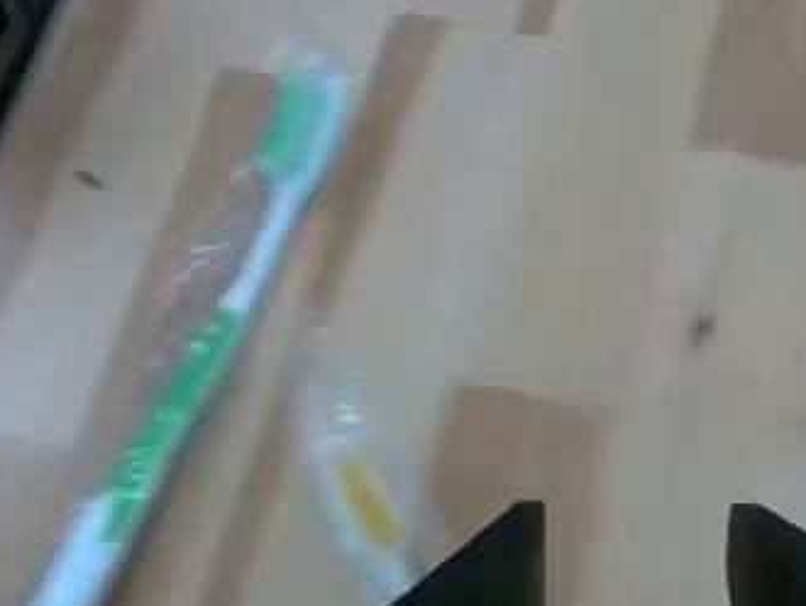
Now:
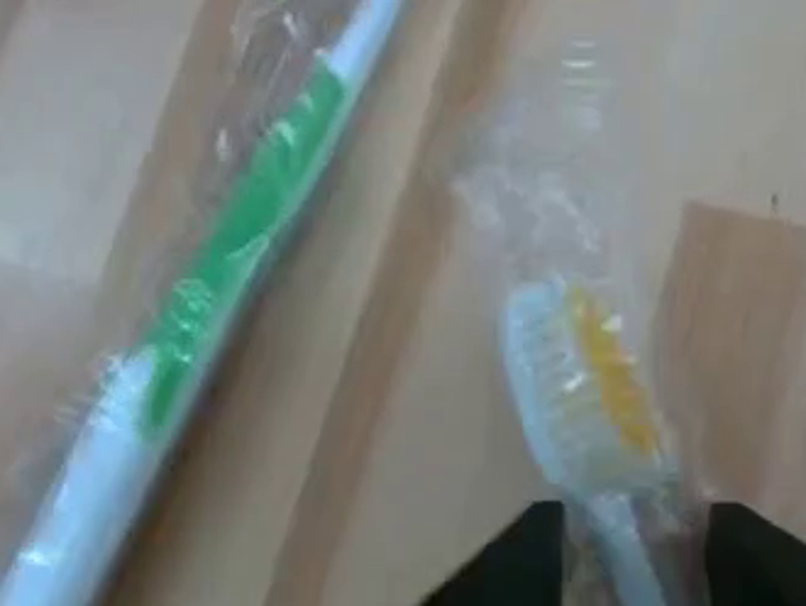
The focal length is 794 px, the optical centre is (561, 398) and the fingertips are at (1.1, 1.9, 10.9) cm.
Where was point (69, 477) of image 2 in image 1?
[58, 577]
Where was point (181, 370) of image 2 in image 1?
[132, 504]
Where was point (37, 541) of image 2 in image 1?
out of view
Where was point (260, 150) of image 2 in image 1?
[180, 361]
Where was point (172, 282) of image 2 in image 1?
[123, 449]
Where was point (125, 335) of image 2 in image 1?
[92, 483]
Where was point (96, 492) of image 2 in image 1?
[76, 585]
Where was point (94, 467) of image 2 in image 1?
[75, 570]
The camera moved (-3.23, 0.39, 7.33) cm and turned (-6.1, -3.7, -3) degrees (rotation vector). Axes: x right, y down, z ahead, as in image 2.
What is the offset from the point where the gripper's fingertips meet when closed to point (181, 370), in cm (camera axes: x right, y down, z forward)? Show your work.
Same point in image 1: (132, 504)
Lens distortion: small
Without the rotation = (132, 504) rotated by (6.1, 3.7, 3) degrees = (196, 397)
Parallax in y = 397 - 370 = 27 px
Pixels from centre = 397 - 398 = -1 px
Depth = (focal length * move down - pixels from centre * move ahead) / parallax = (794 * 0.39 - (-1) * 7.33) / 27 = (309.66 - (-7.33)) / 27 = 316.99 / 27 = 11.7 cm
Right of the camera = (x - centre x) * depth / focal length = (181 - 561) * 11.7 / 794 = -5.6 cm
Down from the camera = (y - centre y) * depth / focal length = (370 - 398) * 11.7 / 794 = -0.4 cm
Offset = (right, down, depth) - fingertips = (-5.6, -0.4, 11.7) - (1.1, 1.9, 10.9) = (-6.7, -2.3, 0.8) cm
Is that point where the fingertips would close? no
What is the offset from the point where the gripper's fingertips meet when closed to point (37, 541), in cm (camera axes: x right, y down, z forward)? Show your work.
Same point in image 1: out of view, so can't triangulate
Depth ~ 11.3 cm
Right of the camera = (x - centre x) * depth / focal length = (37 - 561) * 11.3 / 794 = -7.5 cm
Down from the camera = (y - centre y) * depth / focal length = (541 - 398) * 11.3 / 794 = 2.0 cm
Offset = (right, down, depth) - fingertips = (-7.5, 2.0, 11.3) - (1.1, 1.9, 10.9) = (-8.6, 0.1, 0.4) cm
Is that point where the fingertips would close? no
